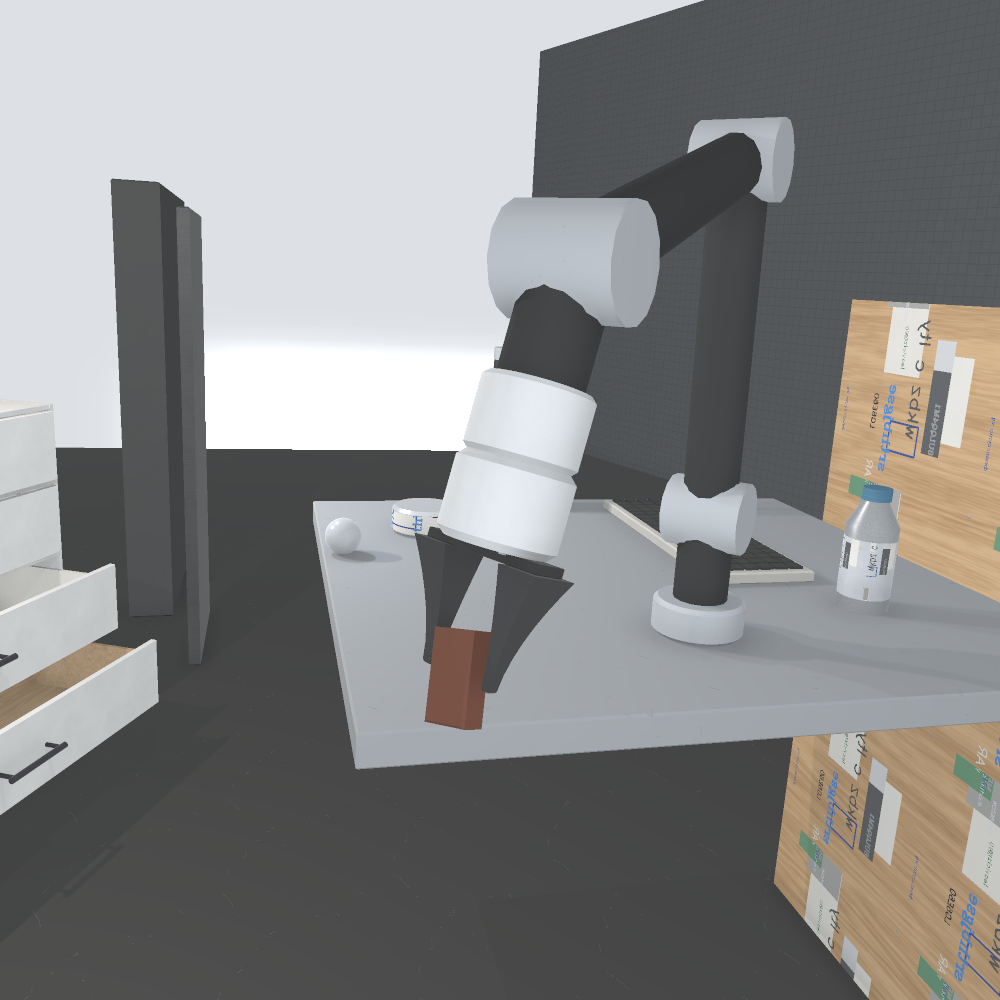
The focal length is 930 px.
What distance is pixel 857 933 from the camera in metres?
1.48

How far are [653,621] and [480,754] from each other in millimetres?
270

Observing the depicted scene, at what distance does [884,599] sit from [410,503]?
0.58 metres

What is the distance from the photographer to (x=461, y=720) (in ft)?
1.65

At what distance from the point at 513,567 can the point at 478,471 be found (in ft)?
0.18

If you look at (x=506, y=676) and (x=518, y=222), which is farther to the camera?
(x=506, y=676)

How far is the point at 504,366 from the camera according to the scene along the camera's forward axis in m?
0.50

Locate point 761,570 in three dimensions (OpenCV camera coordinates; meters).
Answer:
(0.301, 0.081, 1.076)

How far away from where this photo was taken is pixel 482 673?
51.2cm

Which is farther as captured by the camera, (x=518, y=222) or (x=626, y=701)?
(x=626, y=701)

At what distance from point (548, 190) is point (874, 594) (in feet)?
18.07

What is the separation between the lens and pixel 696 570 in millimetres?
875

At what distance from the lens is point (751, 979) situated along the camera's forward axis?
148.0 cm

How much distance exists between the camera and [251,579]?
3244mm

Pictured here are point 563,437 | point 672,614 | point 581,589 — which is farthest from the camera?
point 581,589

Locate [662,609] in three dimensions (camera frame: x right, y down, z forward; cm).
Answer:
(15.4, 10.4, 88.7)

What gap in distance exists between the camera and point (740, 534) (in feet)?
2.82
